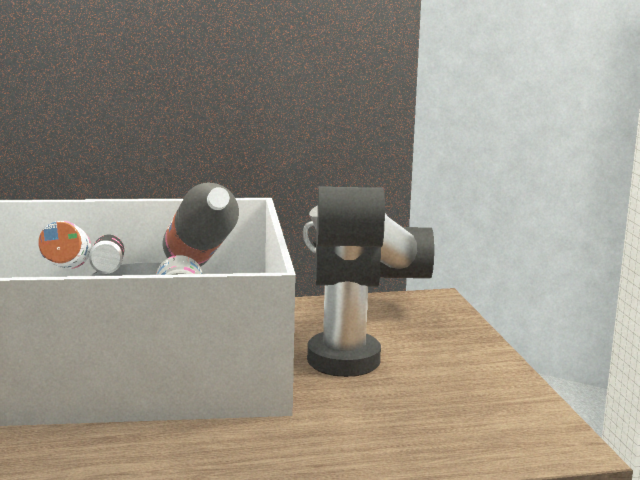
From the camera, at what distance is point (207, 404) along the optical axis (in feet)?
5.282

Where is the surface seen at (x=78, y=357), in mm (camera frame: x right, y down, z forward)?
(-340, 165, 1563)

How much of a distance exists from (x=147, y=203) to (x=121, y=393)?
1.400 feet

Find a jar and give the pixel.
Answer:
[64,244]

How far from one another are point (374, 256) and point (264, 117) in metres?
0.699

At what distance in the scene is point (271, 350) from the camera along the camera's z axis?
1.596 metres

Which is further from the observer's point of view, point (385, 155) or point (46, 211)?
point (385, 155)

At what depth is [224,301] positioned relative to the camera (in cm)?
156.4

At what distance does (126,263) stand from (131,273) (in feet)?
0.118

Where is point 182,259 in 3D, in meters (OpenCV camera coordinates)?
(-0.211, 0.030, 1.700)

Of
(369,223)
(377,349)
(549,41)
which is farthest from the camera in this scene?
(549,41)

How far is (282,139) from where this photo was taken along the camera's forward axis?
7.714 feet

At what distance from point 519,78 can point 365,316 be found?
2177 millimetres

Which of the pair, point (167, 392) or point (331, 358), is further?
point (331, 358)

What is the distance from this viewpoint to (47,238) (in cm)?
172.0

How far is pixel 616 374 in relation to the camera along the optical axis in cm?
320.9

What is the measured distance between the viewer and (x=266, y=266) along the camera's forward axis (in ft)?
6.389

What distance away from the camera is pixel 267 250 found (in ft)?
6.302
